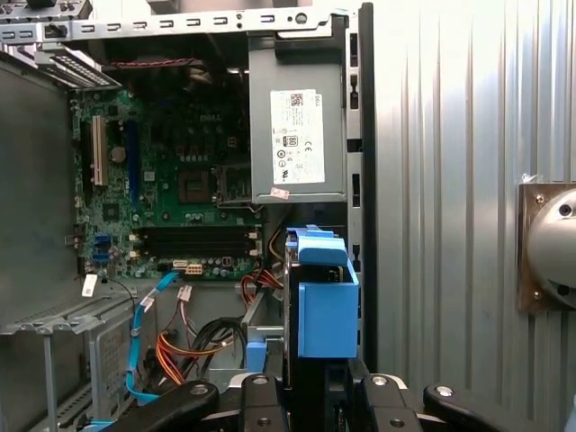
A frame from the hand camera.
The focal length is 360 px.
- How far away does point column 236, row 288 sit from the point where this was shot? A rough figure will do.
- roughly 45 centimeters
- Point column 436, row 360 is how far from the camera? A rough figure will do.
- roughly 46 centimeters
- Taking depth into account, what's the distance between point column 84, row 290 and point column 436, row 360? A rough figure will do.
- roughly 44 centimeters
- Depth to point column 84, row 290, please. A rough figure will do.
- roughly 39 centimeters
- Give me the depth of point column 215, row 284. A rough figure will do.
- roughly 46 centimeters
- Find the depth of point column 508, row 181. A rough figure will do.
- roughly 44 centimeters
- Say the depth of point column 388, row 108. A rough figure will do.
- roughly 45 centimeters
